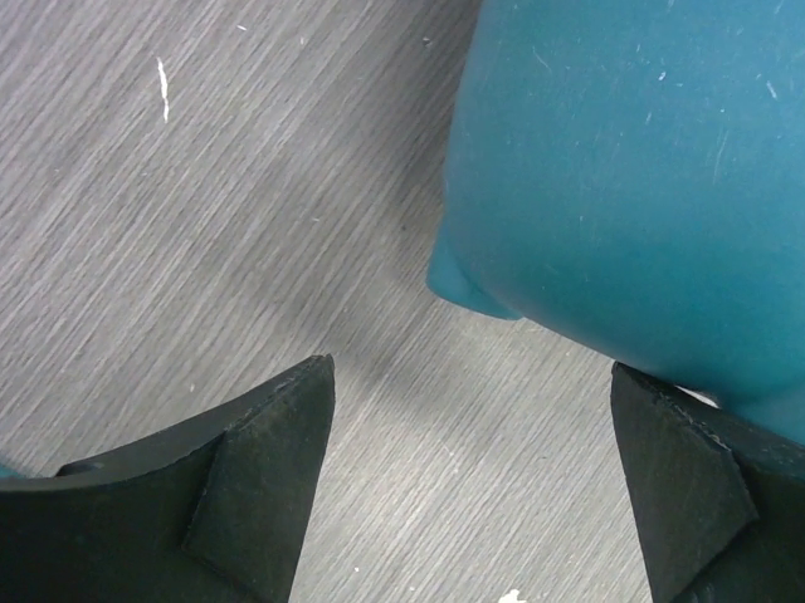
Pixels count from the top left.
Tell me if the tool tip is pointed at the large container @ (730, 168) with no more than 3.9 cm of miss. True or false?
False.

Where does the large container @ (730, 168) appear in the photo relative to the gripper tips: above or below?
Above.

